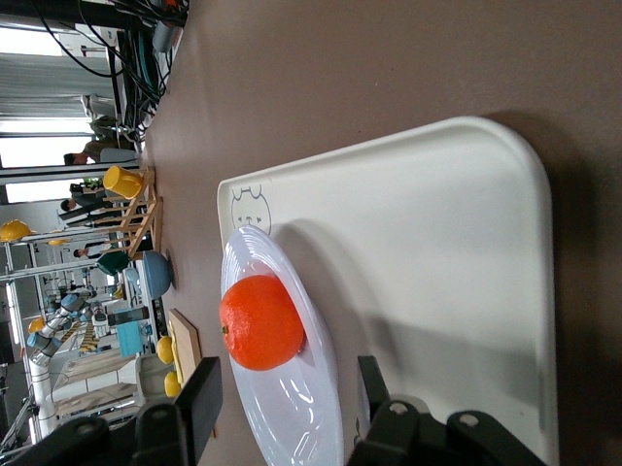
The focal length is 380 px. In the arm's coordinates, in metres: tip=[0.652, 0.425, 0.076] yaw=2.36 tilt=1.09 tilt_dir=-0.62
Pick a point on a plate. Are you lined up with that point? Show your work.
Plate: at (292, 417)
Going straight down, the gripper lands at: (412, 330)
Error right in the picture ≈ -0.134 m
Error up in the picture ≈ -0.152 m
Picture right, in the arm's axes = (cos(yaw), sin(yaw)) = (cos(2.36), sin(2.36)) = (-0.710, 0.704)
Picture up, in the arm's axes = (-sin(yaw), cos(yaw)) = (-0.704, -0.710)
Move = error right × picture right + error up × picture up = -0.134 × (-0.710, 0.704) + (-0.152) × (-0.704, -0.710) = (0.202, 0.014) m
Goal = tip + move = (0.652, 0.425) + (0.202, 0.014) = (0.854, 0.439) m
Length of the move = √(0.202² + 0.014²) = 0.202 m
Lined up (within 0.02 m)? 0.202 ≥ 0.02, so no
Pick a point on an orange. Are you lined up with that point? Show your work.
Orange: at (260, 322)
Going straight down, the gripper lands at: (412, 330)
Error right in the picture ≈ -0.099 m
Error up in the picture ≈ -0.028 m, after correcting for the viewing angle (in raw pixels, the point is above the landing spot)
Picture right, in the arm's axes = (cos(yaw), sin(yaw)) = (cos(2.36), sin(2.36)) = (-0.710, 0.704)
Picture up, in the arm's axes = (-sin(yaw), cos(yaw)) = (-0.704, -0.710)
Move = error right × picture right + error up × picture up = -0.099 × (-0.710, 0.704) + (-0.028) × (-0.704, -0.710) = (0.090, -0.050) m
Goal = tip + move = (0.652, 0.425) + (0.090, -0.050) = (0.742, 0.375) m
Length of the move = √(0.090² + (-0.050)²) = 0.103 m
Lined up (within 0.02 m)? 0.103 ≥ 0.02, so no
